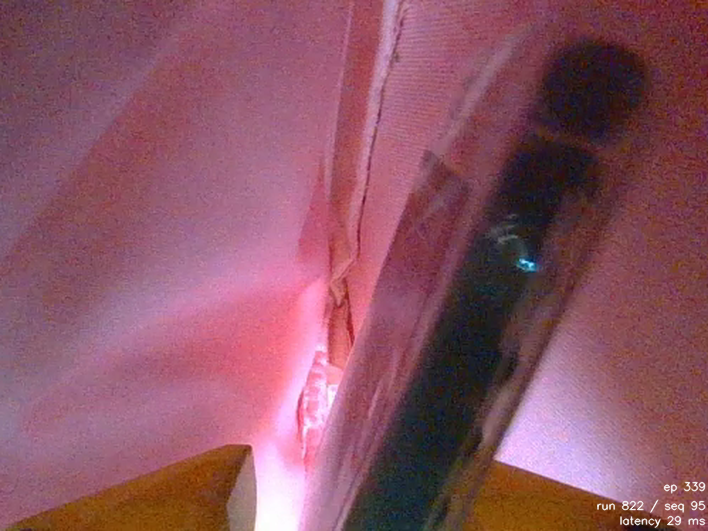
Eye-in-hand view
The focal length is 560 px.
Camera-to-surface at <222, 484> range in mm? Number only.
74

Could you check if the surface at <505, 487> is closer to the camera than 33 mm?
no

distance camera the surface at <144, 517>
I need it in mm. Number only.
69

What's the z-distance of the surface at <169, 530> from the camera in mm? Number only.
65

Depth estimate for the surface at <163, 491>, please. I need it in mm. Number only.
73

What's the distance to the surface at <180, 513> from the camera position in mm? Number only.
68

